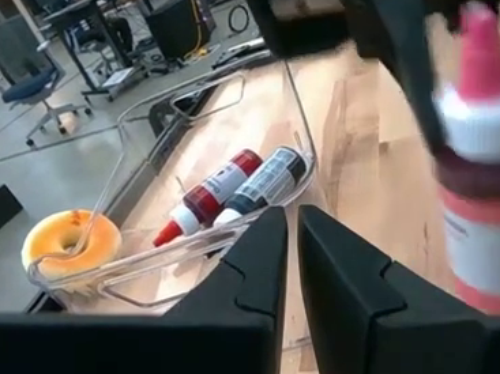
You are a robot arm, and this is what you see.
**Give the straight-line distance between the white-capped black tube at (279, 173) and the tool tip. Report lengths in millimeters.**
approximately 259 mm

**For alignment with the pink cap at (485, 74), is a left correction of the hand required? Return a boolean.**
false

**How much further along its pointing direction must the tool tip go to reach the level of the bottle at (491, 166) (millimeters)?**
approximately 18 mm

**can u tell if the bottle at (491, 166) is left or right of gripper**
right

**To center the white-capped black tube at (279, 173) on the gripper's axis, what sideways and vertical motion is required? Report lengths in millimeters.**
12 mm to the right, 93 mm down

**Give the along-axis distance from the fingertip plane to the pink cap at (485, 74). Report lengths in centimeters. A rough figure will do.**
approximately 2 cm

